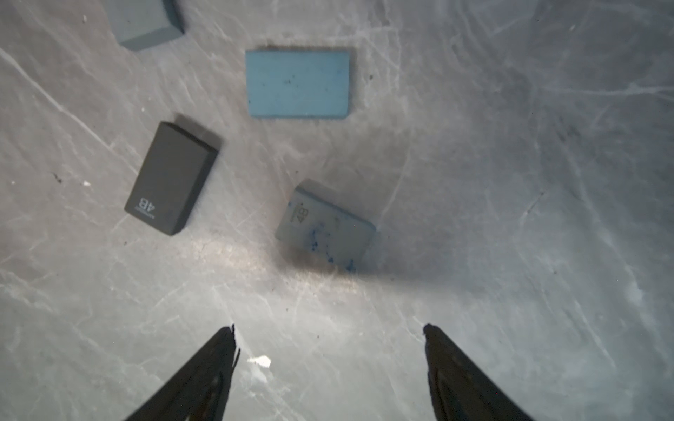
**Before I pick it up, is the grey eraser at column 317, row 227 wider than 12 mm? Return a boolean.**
True

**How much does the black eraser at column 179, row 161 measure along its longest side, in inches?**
1.8 in, roughly.

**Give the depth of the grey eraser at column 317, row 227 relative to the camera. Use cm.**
11.4 cm, roughly.

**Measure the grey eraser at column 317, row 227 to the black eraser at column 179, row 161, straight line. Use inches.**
I get 2.7 in.

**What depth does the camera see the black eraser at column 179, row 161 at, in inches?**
4.2 in or so.

